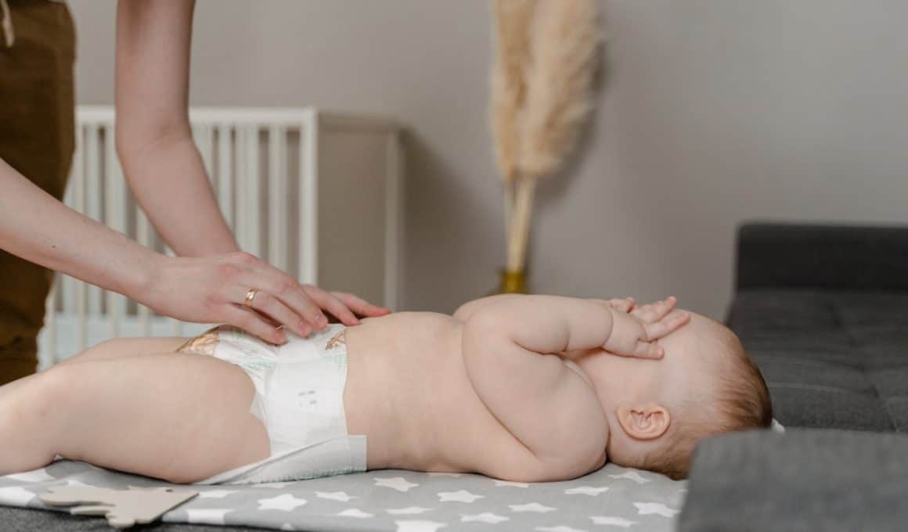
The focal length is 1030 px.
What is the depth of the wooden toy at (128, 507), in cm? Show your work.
Endpoints: (38, 496), (190, 500)
Physical size ≈ 16.0 cm
Size in pixels = √((190 - 38)² + (500 - 496)²) = 152 px
Distance = focal length × physical size / size in pixels = 1030 × 16.0 / 152 = 108.4 cm
